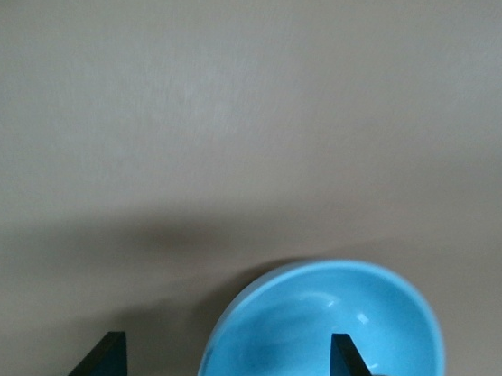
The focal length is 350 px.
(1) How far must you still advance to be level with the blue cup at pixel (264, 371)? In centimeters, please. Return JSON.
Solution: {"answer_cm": 4.7}
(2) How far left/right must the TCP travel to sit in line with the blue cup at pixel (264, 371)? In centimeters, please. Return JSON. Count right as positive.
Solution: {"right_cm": 1.8}
